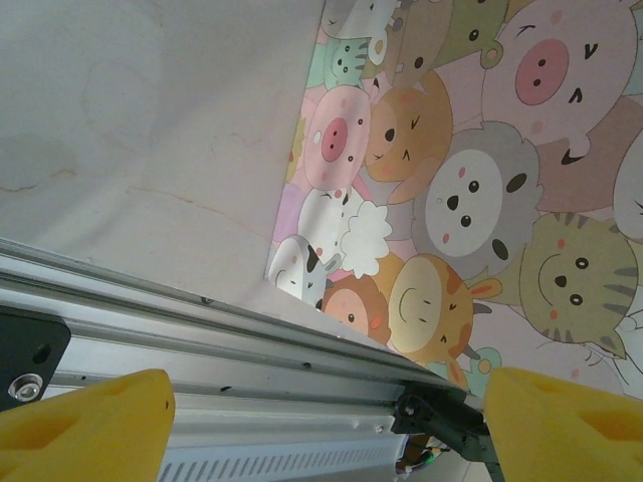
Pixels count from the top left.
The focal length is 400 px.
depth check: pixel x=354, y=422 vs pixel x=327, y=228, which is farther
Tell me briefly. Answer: Probably pixel x=354, y=422.
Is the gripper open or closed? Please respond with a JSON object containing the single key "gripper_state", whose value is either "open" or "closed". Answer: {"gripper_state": "open"}
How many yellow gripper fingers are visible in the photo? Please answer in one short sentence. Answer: Two yellow gripper fingers are visible.
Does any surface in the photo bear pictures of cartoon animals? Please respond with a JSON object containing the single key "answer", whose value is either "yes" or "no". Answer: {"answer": "yes"}
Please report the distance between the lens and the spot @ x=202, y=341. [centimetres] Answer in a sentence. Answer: It's 28.0 centimetres away.
